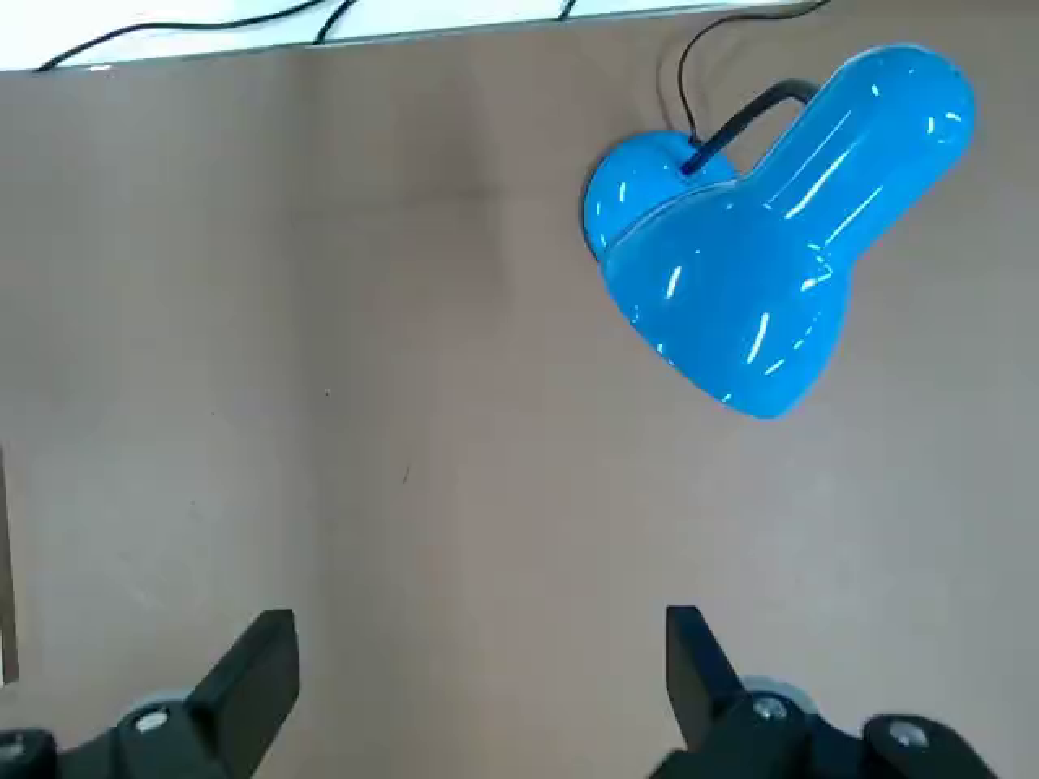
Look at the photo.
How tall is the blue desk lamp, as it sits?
approximately 13.8 inches
